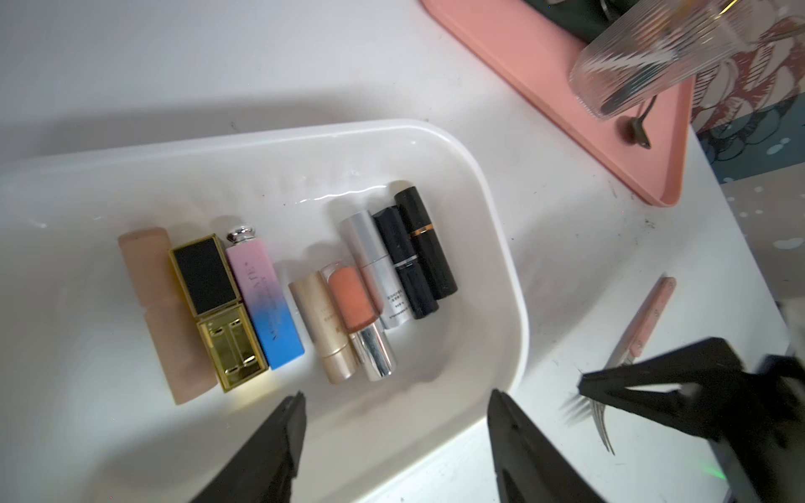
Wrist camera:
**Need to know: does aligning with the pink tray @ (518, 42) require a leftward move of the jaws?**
No

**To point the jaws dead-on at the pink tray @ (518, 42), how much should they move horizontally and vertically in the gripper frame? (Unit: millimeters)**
right by 126, up by 132

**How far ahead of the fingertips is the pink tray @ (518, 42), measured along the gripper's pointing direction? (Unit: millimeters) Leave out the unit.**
289

